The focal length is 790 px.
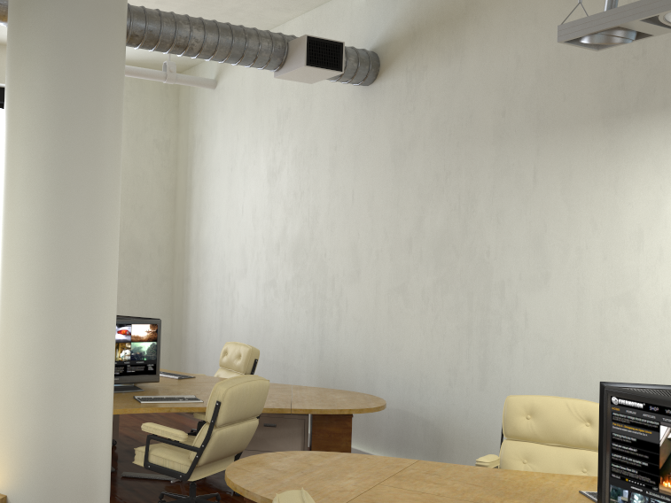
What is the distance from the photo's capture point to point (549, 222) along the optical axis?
5886 mm

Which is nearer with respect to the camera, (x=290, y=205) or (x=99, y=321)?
(x=99, y=321)

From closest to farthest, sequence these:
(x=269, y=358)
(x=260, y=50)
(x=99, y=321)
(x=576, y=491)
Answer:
(x=99, y=321)
(x=576, y=491)
(x=260, y=50)
(x=269, y=358)

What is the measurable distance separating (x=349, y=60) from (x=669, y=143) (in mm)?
2841

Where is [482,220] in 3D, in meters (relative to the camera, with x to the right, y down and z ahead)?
(1.08, -0.23, 6.35)

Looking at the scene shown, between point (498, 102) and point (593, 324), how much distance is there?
1.80 meters

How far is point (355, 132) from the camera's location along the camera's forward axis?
7600 millimetres

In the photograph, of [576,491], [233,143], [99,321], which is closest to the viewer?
[99,321]

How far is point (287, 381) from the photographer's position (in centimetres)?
829

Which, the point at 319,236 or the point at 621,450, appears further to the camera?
the point at 319,236

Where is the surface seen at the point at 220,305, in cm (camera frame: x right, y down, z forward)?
(-139, 65, 949)

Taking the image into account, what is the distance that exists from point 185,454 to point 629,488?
8.89ft

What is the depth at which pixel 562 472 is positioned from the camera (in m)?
4.83

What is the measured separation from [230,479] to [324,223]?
455 centimetres

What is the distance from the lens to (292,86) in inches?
333

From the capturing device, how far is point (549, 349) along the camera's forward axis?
19.2ft

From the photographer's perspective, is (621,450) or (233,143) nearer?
(621,450)

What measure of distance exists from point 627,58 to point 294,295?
393cm

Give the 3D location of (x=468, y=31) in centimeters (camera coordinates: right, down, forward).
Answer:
(101, -173, 655)

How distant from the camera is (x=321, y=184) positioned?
7979mm

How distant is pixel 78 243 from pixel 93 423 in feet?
2.47

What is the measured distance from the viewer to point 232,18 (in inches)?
331

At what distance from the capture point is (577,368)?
5660 millimetres
